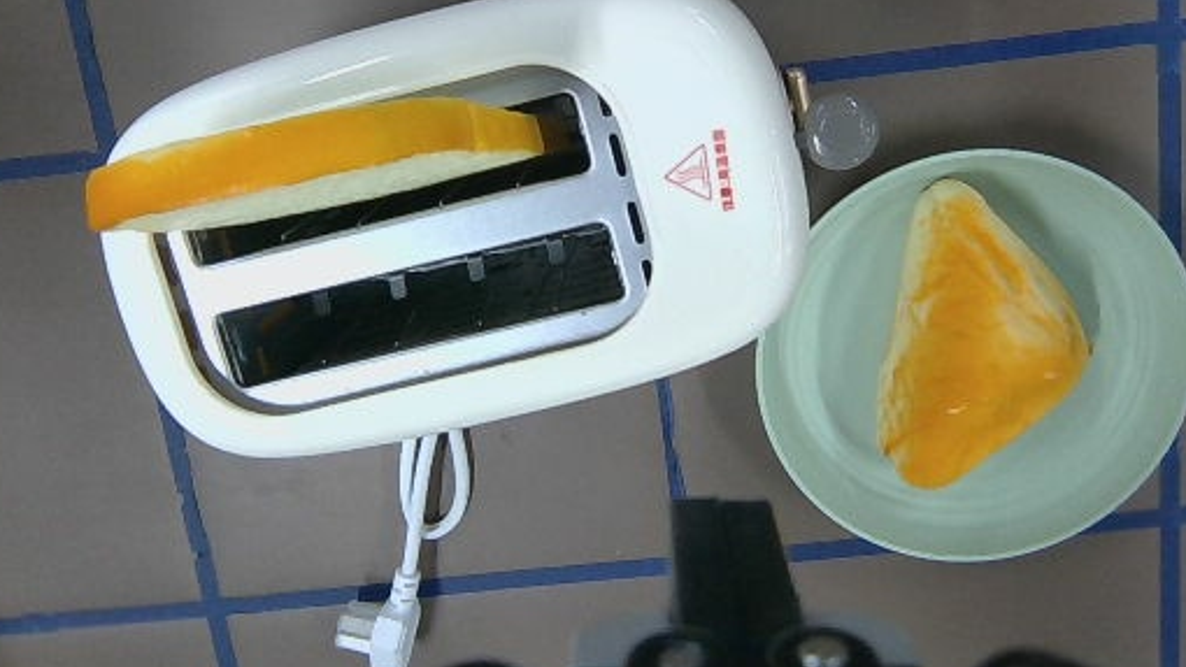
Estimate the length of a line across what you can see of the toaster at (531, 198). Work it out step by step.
True size ≈ 22.0 cm
Edges: (117, 302), (794, 133)
Size in pixels = sqrt((794 - 117)^2 + (302 - 133)^2) = 698 px
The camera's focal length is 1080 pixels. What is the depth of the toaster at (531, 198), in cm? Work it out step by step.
Depth = focal length * true size / size in pixels = 1080 * 22.0 / 698 = 34.0 cm
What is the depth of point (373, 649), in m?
0.529
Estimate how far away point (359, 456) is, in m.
0.535
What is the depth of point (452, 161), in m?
0.290
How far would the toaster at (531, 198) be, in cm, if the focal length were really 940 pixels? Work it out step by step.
Depth = focal length * true size / size in pixels = 940 * 22.0 / 698 = 29.6 cm
